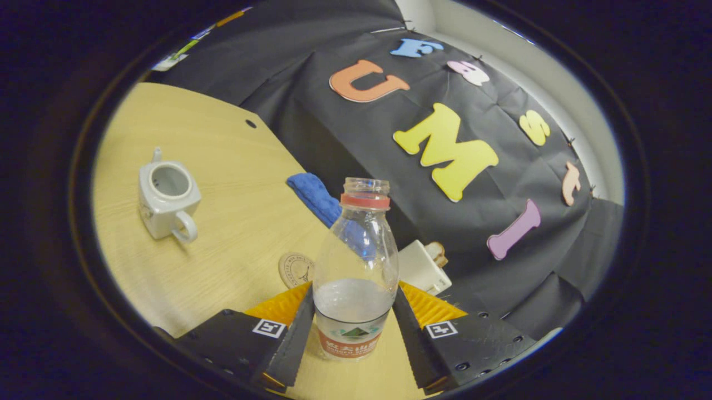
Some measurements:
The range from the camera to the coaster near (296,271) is 25.5 centimetres.
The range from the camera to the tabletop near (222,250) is 17.7 centimetres.
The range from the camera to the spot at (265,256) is 23.6 centimetres.
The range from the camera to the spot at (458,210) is 56.3 centimetres.
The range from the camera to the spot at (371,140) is 62.2 centimetres.
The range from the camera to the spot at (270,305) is 8.5 centimetres.
